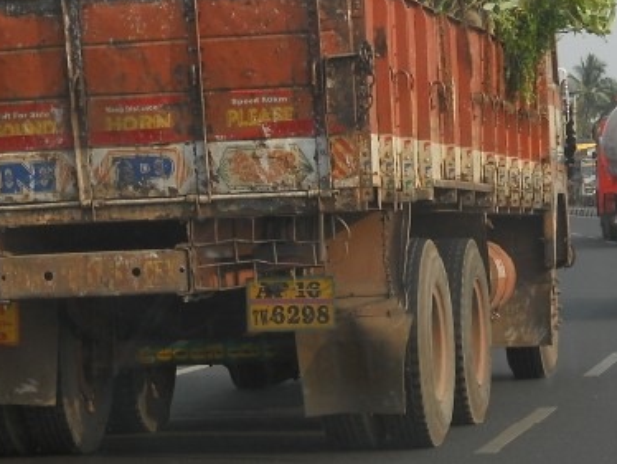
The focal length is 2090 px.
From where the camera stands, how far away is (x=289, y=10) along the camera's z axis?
950 cm

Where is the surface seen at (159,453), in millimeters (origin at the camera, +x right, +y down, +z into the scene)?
(-805, 1190, 11313)

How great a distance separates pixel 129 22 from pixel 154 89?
0.33 metres

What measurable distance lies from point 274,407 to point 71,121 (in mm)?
4441

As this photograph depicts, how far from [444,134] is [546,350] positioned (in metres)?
4.44

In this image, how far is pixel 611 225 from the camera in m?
47.4

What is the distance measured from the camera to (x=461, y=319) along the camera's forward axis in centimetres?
1162

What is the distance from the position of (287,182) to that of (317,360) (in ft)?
3.23

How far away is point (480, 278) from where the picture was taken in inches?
492

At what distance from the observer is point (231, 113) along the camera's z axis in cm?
967

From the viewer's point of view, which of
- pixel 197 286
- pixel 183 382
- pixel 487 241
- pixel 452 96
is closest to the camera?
pixel 197 286

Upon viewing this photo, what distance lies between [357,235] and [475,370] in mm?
2336

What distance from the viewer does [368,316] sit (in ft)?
32.9

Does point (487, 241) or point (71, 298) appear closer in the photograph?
point (71, 298)

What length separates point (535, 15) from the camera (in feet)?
46.0

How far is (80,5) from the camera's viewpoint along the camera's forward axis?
9673 millimetres

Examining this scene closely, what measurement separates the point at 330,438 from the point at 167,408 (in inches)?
83.1

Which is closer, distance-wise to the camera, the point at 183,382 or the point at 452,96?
the point at 452,96

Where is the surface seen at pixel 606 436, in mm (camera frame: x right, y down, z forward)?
(1619, 1111, 11428)

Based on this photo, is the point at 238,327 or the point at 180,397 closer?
the point at 238,327

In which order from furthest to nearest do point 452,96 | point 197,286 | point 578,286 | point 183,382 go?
point 578,286
point 183,382
point 452,96
point 197,286

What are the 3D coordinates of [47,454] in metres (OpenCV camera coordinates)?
(-1.40, 1.19, 11.20)

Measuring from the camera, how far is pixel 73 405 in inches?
432
